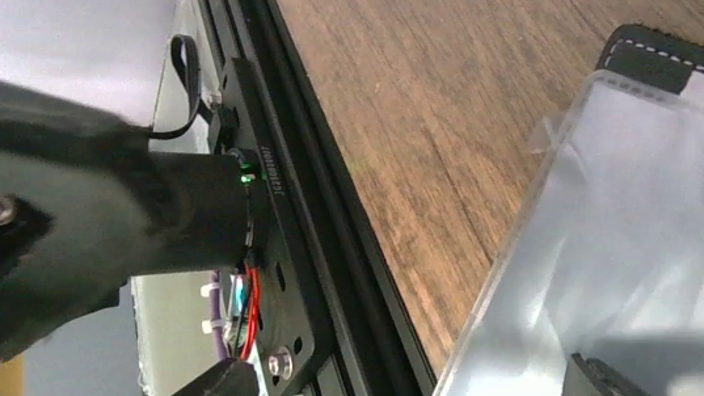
sideways alignment to the small silver screw at pixel 281,367 (centimeters) ... left 5.9
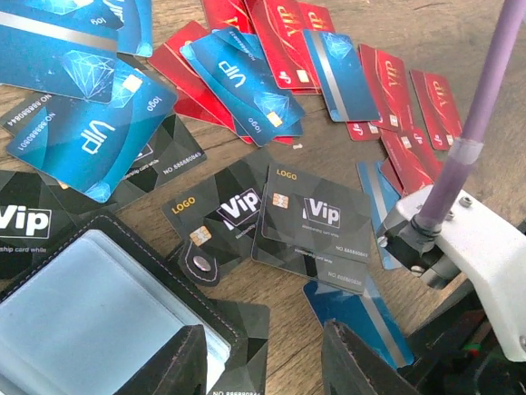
sideways alignment to the card holder at pixel 79,323 (centimeters) ... left 8.2
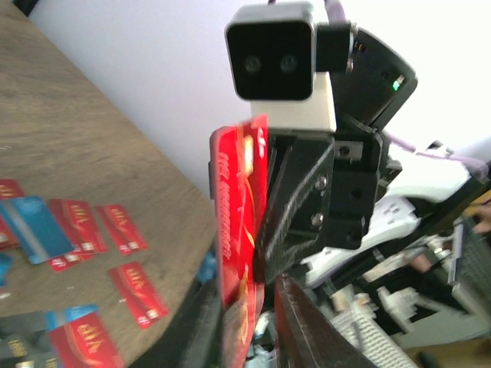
sideways alignment to the red VIP credit card at pixel 146,304 (centimeters) ... left 13.2
